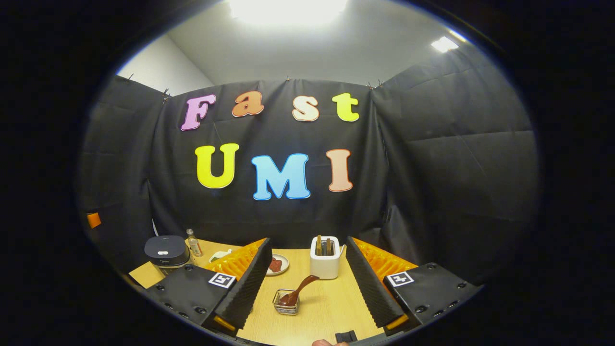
Q: Is pixel (x=290, y=147) set back farther from the camera than pixel (x=190, y=243)? (yes/no)
A: yes
Q: For this image, determine the depth of pixel (x=380, y=201). Use a full sentence.
A: Pixel (x=380, y=201) has a depth from the camera of 40.0 inches.
Q: Relative to the camera, is pixel (x=332, y=203) nearer than pixel (x=239, y=75)? (yes/no)
A: yes
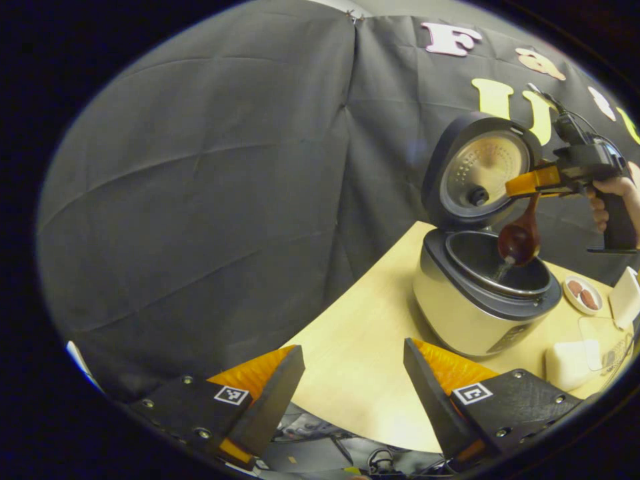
Q: Is pixel (x=319, y=336) set back farther from the camera than pixel (x=178, y=194)? (yes/no)
A: no
Q: For this image, determine the depth of pixel (x=417, y=203). Use a full sentence.
A: Pixel (x=417, y=203) has a depth from the camera of 33.1 inches.
Q: Relative to the camera, is pixel (x=326, y=261) nearer than pixel (x=384, y=179)? (yes/no)
A: no
